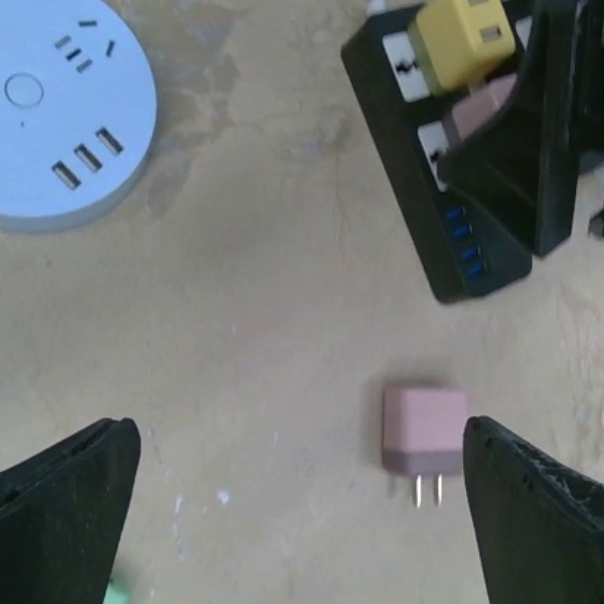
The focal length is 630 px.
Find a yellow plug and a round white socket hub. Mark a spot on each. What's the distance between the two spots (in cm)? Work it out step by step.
Yellow plug: at (461, 34), depth ≈ 29.2 cm
Round white socket hub: at (12, 74), depth ≈ 25.8 cm
Offset across the image ≈ 19.5 cm
Depth offset = 29.2 - 25.8 = 3.4 cm
Distance = √(offset across the image² + depth offset²) = √(19.5² + 3.4²) = 19.8 cm
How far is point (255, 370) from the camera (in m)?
0.317
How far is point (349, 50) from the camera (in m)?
0.337
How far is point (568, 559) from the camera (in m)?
0.085
